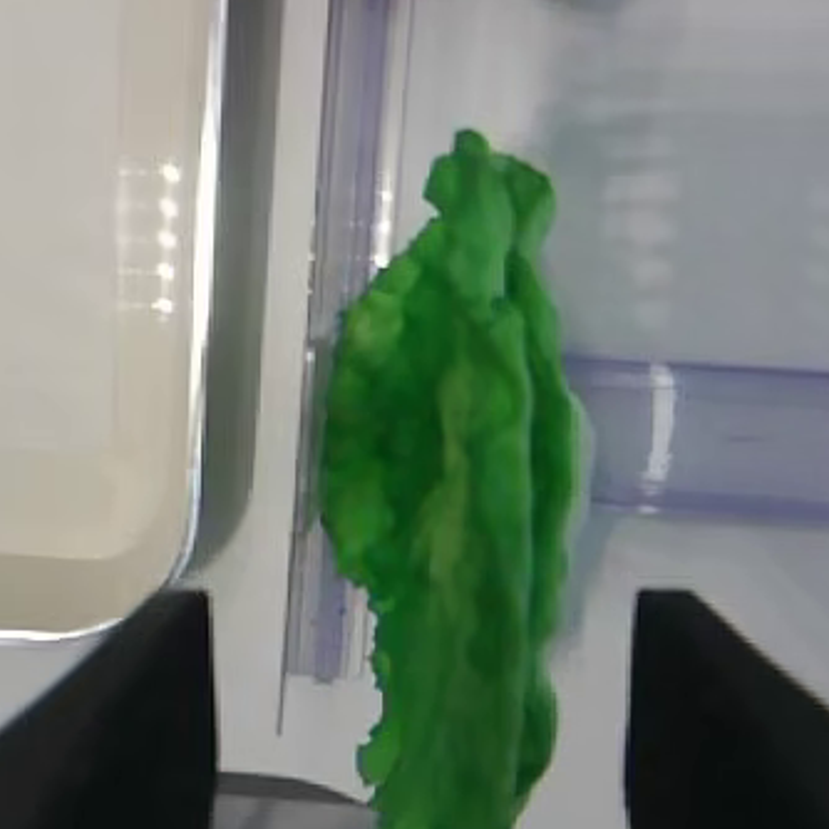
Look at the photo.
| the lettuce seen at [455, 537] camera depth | 16.9 cm. |
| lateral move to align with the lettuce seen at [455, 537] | Right 0.5 cm. |
